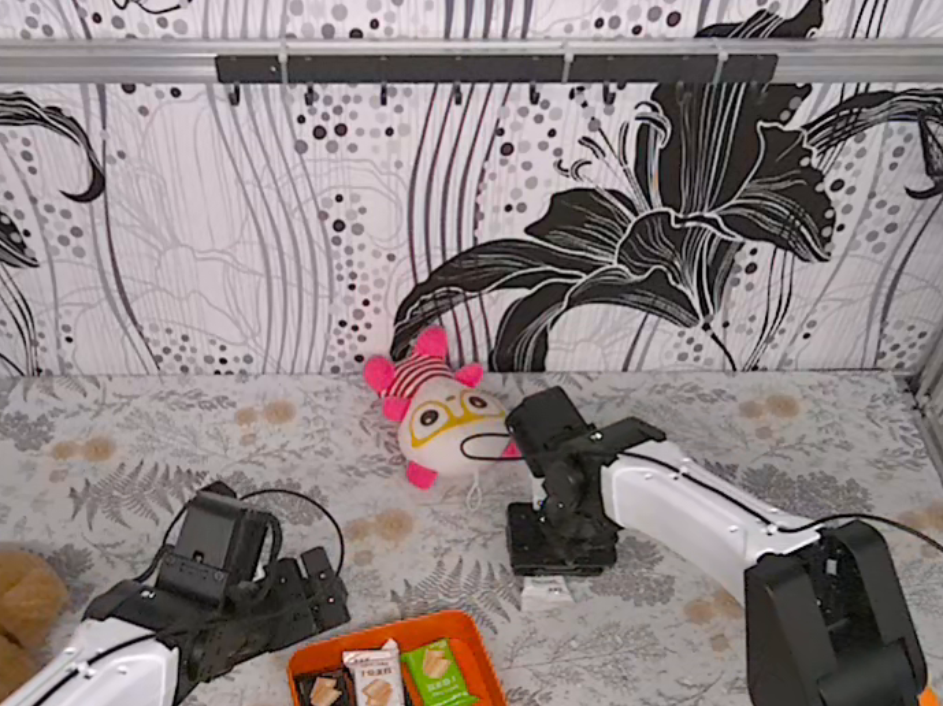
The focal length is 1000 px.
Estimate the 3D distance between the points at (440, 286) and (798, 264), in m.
0.41
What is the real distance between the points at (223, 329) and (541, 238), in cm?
39.1
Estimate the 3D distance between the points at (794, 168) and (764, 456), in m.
0.32
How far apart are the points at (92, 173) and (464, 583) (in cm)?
58.5
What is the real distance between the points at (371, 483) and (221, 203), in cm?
34.8
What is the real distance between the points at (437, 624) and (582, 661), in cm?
14.8
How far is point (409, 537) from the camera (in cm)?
109.5
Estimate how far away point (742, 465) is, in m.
1.16
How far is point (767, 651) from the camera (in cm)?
61.9
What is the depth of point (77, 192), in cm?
107.0
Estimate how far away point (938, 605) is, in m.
1.03
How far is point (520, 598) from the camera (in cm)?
101.9
